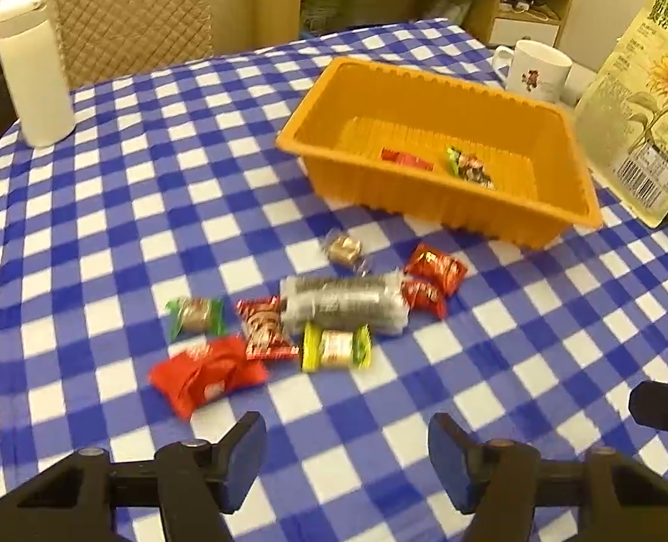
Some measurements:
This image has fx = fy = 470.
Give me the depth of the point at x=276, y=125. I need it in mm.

504mm

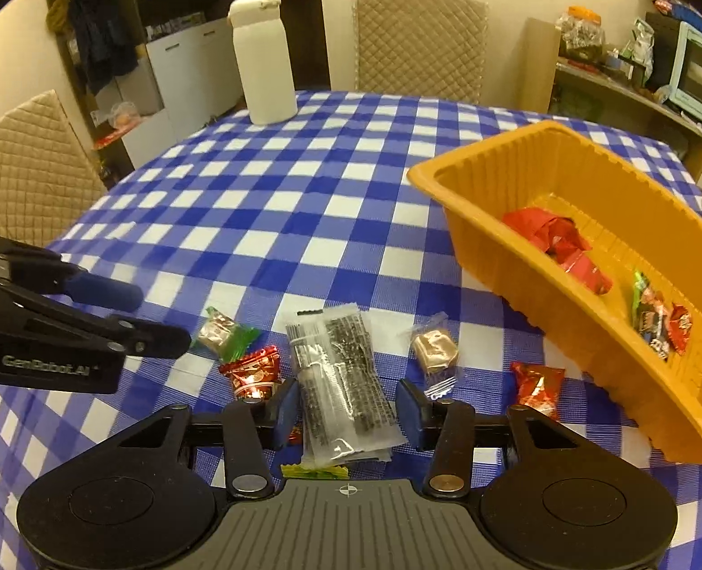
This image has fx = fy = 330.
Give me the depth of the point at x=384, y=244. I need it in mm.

241mm

